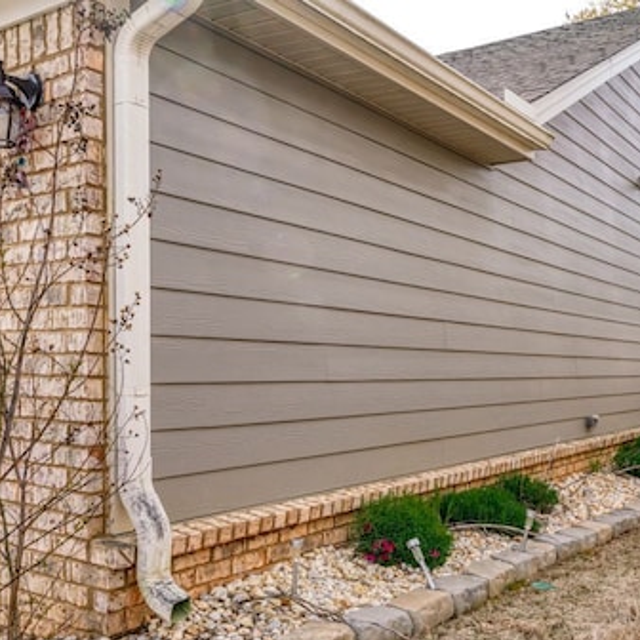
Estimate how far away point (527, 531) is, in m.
4.637
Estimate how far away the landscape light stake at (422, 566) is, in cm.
377.3
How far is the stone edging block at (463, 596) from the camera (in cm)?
381.4
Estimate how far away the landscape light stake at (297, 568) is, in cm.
341.9
